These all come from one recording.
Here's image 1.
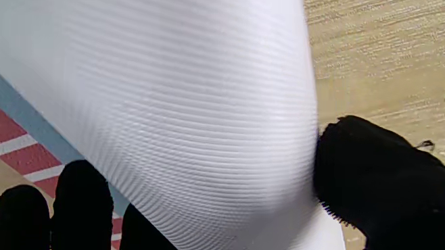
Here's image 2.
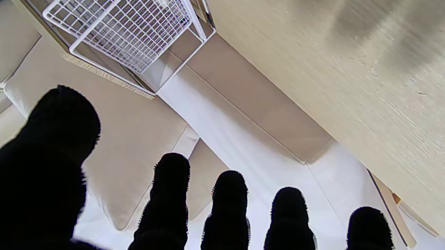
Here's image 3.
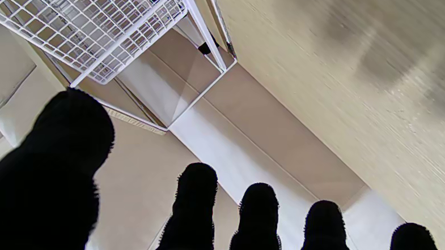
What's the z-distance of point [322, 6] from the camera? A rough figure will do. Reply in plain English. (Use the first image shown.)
The camera is 99 mm from point [322, 6].
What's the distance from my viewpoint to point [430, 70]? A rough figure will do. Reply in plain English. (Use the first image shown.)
115 mm.
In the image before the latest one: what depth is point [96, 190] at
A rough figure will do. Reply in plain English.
Roughly 533 mm.
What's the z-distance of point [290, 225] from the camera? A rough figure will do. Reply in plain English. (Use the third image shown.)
490 mm, roughly.
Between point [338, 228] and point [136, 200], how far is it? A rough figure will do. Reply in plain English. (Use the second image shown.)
I get 384 mm.
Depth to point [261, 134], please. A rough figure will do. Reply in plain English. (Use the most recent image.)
About 506 mm.
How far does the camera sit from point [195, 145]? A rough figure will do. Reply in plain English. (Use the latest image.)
About 523 mm from the camera.
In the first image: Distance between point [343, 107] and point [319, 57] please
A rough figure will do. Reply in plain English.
23 mm or so.
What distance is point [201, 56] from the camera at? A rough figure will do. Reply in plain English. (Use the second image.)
It's 518 mm away.
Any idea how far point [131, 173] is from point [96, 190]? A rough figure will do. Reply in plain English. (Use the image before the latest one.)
Roughly 79 mm.
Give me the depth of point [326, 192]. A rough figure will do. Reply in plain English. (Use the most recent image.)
About 479 mm from the camera.
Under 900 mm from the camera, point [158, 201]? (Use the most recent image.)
yes
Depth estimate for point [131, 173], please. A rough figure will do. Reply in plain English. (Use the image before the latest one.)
It's roughly 537 mm from the lens.
